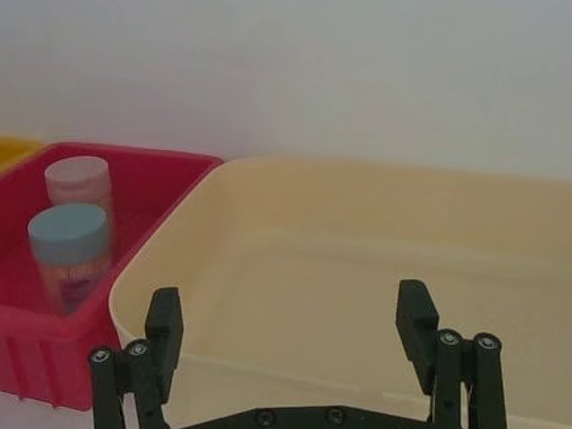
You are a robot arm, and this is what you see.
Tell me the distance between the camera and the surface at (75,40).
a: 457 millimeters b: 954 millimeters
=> a
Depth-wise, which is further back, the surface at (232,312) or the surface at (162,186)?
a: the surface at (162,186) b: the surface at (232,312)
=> a
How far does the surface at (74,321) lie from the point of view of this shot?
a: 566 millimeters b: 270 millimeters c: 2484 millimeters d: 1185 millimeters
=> b
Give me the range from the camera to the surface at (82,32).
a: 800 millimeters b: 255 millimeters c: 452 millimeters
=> c
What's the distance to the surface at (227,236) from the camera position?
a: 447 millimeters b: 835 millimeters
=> a
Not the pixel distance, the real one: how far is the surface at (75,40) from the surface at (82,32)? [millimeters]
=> 11 millimeters
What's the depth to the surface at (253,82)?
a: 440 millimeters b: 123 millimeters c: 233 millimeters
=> a
